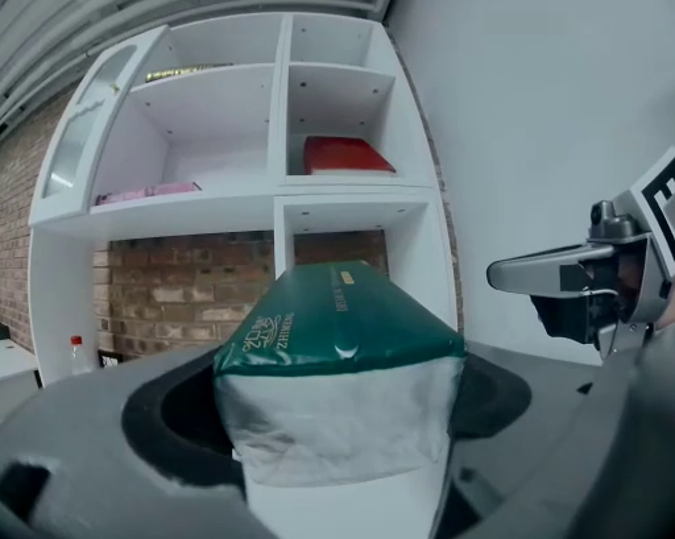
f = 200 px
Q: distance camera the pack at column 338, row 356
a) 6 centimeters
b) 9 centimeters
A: a) 6 centimeters
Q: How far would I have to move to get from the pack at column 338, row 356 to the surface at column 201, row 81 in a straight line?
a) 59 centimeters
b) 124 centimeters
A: a) 59 centimeters
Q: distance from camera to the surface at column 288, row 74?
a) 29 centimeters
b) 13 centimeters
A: a) 29 centimeters
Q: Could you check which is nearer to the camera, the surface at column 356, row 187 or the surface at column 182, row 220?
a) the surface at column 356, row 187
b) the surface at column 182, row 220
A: a) the surface at column 356, row 187
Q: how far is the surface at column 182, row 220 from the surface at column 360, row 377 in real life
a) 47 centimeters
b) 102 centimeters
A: a) 47 centimeters
